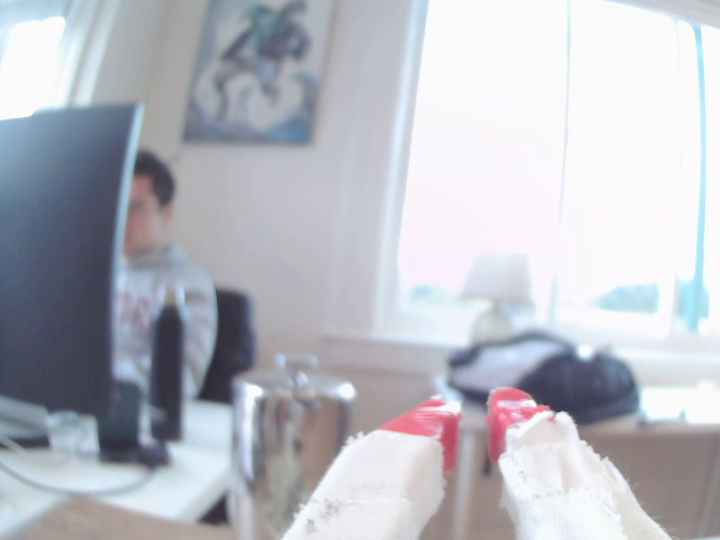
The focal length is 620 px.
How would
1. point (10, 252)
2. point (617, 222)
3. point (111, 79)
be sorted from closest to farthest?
point (10, 252) → point (111, 79) → point (617, 222)

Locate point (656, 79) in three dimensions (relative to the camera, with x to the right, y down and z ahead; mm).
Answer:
(914, -615, 1673)

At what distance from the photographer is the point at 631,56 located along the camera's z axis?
1.68 metres

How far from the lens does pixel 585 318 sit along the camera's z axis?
168.7 cm

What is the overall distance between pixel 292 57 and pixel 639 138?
1.07 meters

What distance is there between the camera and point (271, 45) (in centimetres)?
172.3

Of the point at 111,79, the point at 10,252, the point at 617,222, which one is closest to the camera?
the point at 10,252

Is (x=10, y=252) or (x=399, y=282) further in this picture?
(x=399, y=282)

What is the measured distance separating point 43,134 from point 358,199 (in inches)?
45.64

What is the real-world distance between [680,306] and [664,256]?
16.1cm

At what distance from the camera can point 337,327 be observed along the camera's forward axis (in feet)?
5.57

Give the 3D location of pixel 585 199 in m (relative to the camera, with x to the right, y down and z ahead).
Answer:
(0.648, -0.209, 1.690)

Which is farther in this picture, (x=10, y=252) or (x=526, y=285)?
(x=526, y=285)

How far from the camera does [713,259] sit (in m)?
1.65

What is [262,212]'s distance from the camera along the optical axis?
171.5cm

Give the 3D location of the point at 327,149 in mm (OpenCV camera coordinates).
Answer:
(-96, -339, 1705)

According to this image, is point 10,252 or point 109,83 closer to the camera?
point 10,252

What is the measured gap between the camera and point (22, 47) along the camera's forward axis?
4.995 ft

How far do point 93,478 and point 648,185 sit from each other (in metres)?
1.66

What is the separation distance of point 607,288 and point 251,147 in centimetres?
111.0

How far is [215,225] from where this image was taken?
172.5cm

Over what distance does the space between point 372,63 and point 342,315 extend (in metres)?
0.73

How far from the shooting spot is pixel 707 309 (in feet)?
5.42
